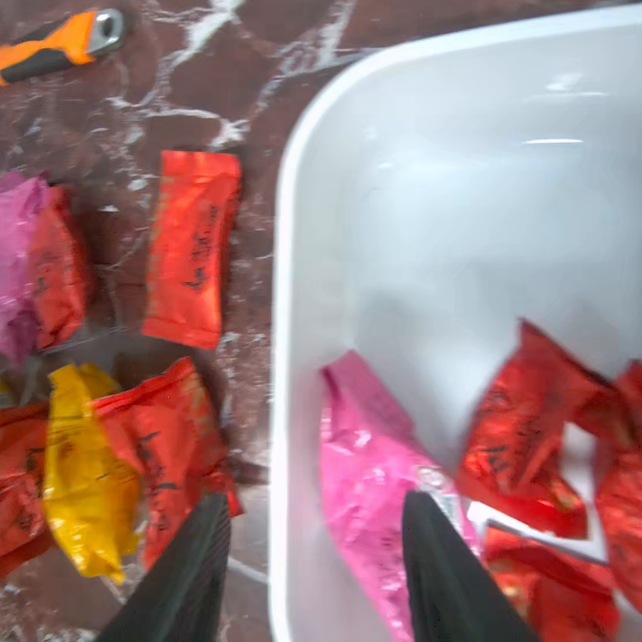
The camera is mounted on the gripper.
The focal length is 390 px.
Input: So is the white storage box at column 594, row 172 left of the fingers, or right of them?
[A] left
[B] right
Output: [B]
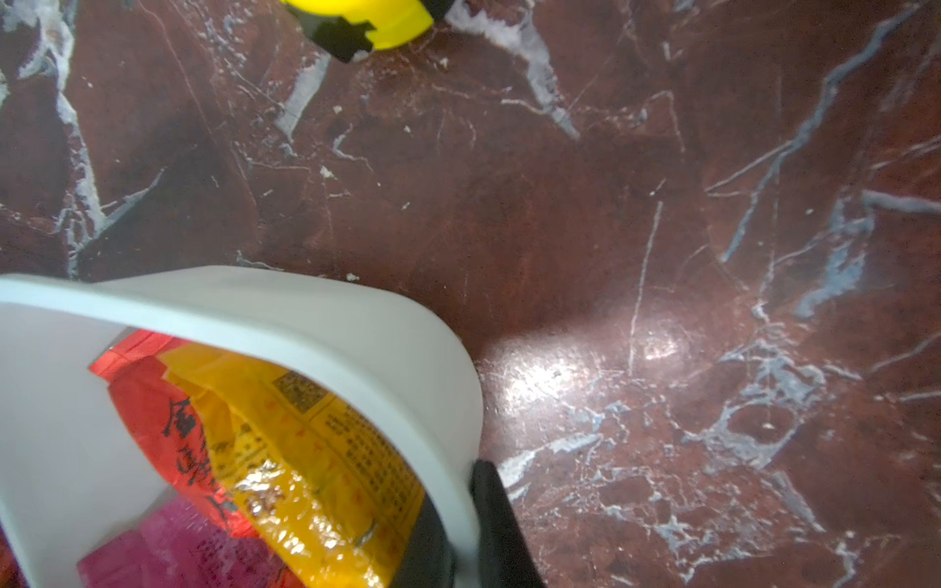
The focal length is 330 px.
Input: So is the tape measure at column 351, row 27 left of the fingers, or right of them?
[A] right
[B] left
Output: [B]
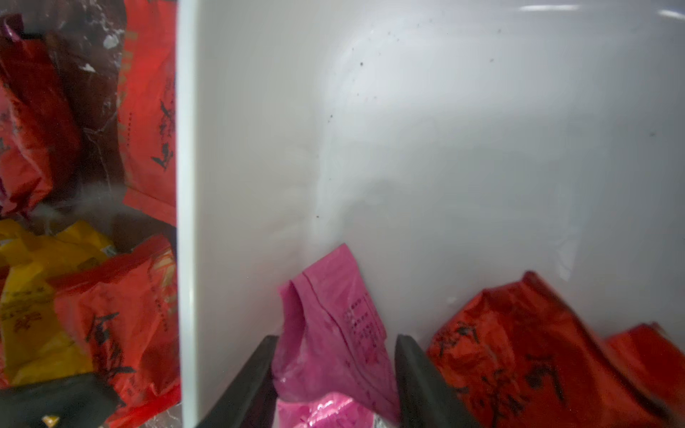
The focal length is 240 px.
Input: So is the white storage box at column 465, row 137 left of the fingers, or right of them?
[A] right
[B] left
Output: [A]
